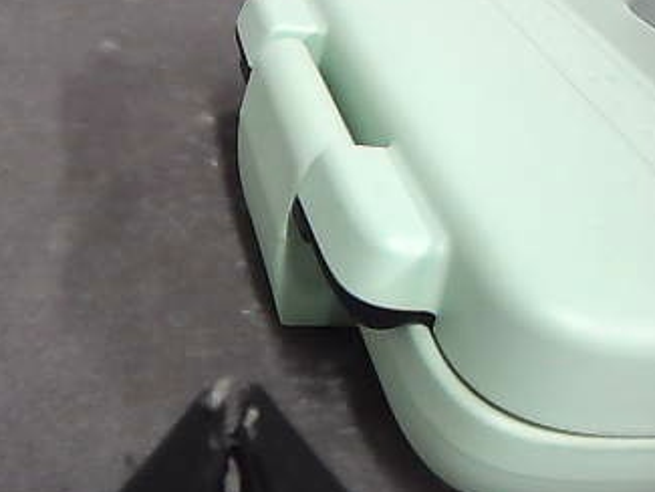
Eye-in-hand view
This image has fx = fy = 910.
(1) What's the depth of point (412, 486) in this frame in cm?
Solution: It's 27.5cm away.
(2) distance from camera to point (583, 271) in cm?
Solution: It's 22.4cm away.
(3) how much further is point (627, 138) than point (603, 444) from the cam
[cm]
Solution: About 5.9cm.
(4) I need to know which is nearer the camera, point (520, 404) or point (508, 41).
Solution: Point (520, 404) is nearer.
